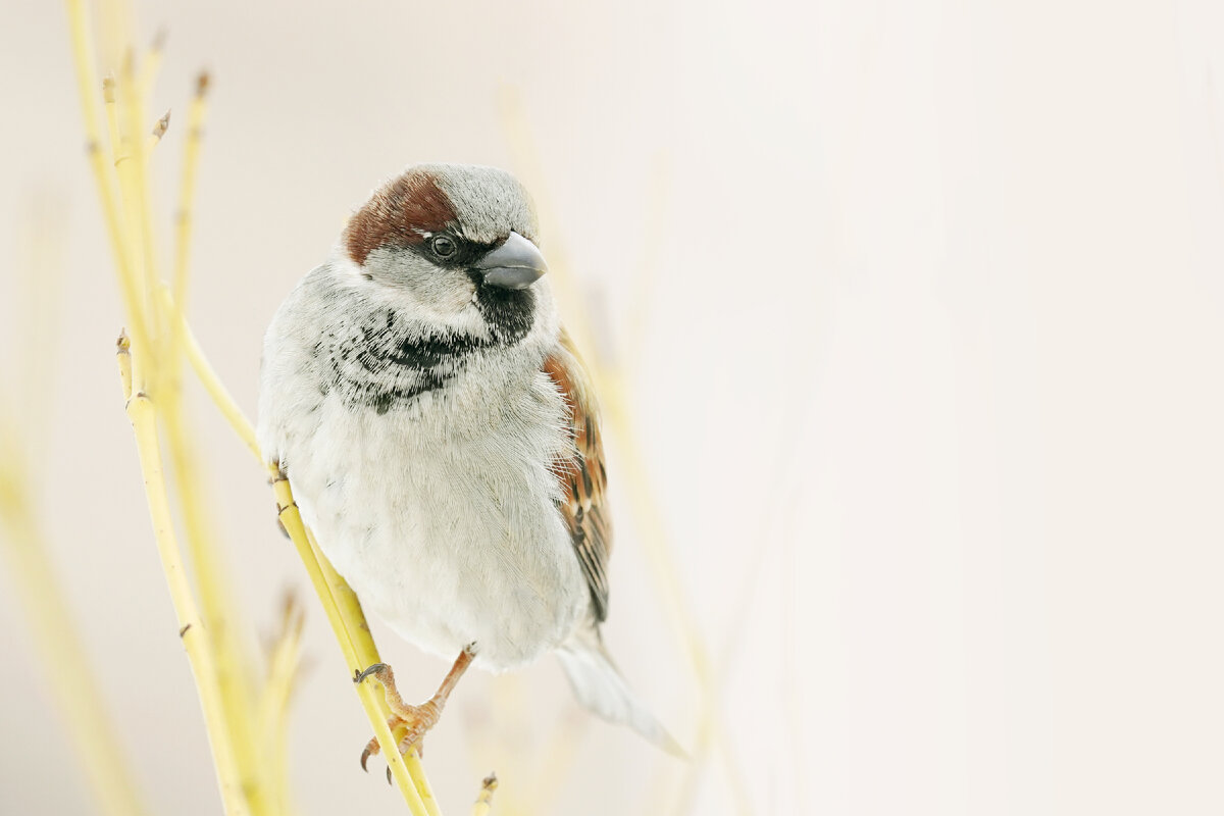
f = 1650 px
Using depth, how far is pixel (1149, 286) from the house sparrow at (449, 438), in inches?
6.3

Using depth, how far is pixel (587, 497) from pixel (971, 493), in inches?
5.0

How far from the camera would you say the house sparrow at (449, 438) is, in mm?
314

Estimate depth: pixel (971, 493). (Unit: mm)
433

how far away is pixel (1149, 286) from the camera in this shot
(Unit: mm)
361

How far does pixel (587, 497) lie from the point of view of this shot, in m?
0.353

